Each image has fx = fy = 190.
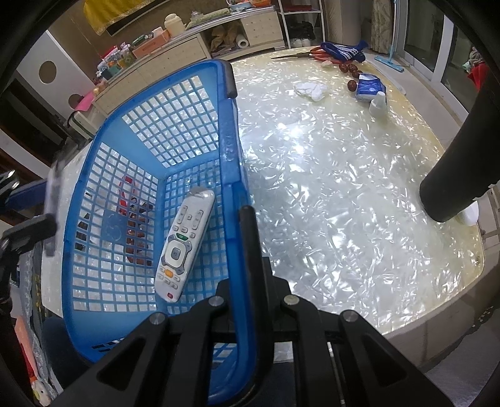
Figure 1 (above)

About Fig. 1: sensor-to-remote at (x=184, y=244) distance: 0.195 metres
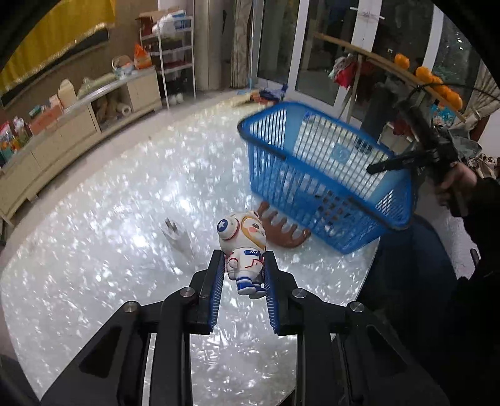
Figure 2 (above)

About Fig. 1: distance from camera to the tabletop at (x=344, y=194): 0.201 metres
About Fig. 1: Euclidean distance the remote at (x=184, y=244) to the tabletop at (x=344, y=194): 0.186 metres
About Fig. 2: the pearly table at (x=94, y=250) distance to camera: 0.260 metres
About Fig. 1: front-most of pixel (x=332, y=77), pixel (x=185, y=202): Pixel (x=185, y=202)
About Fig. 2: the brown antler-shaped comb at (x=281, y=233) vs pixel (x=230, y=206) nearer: The brown antler-shaped comb at (x=281, y=233)
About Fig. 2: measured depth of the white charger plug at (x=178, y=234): 0.242 metres
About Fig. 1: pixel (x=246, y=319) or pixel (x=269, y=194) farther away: Pixel (x=269, y=194)
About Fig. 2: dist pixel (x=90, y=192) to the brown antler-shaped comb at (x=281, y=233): 0.422 metres
